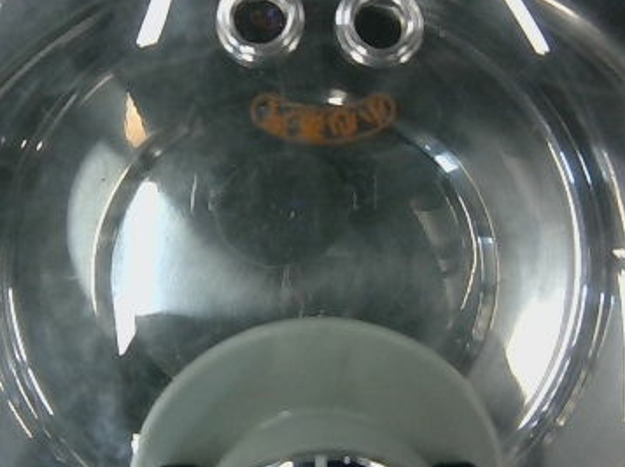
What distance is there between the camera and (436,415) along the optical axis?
0.503ft

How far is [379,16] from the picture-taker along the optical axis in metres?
0.202

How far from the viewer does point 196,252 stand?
0.766 feet

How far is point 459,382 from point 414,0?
0.309ft

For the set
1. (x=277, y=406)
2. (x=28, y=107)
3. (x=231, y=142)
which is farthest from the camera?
(x=231, y=142)

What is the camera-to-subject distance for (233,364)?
151 millimetres

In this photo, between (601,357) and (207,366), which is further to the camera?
(601,357)

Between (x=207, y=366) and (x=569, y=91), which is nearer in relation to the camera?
(x=207, y=366)

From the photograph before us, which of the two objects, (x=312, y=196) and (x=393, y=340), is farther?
(x=312, y=196)

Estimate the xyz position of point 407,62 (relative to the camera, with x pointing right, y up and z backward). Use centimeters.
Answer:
(2.5, 4.5, -21.3)

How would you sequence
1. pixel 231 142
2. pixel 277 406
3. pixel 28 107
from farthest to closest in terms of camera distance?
pixel 231 142, pixel 28 107, pixel 277 406

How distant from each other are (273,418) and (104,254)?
0.101 meters

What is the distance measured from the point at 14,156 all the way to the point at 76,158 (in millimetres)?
17

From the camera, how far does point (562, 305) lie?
0.778 feet

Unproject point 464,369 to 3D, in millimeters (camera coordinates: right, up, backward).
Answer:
(46, -41, -249)

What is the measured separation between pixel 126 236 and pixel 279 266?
0.147ft

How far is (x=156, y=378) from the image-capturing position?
0.240m

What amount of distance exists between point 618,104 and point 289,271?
0.324 feet

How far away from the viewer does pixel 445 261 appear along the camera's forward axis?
0.243 m

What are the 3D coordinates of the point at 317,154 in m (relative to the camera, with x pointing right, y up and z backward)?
(0.001, 0.022, -0.229)

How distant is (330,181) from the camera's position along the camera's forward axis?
0.761ft

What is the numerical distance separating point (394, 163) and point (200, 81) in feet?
0.199

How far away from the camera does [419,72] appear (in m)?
0.216
